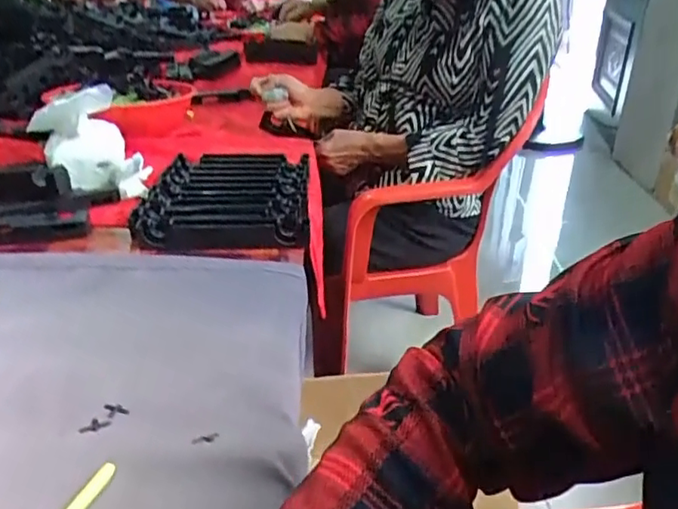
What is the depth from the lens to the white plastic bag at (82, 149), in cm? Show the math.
Opposite edges: (69, 93), (123, 200)
Physical size parallel to the image plane ≈ 16.1 cm
Size in the image = √((123 − 69)² + (200 − 93)²) = 120 px
Focal length ≈ 600 px
Distance = focal length × physical size ÷ size in the image = 600 × 16.1 ÷ 120 = 80.5 cm
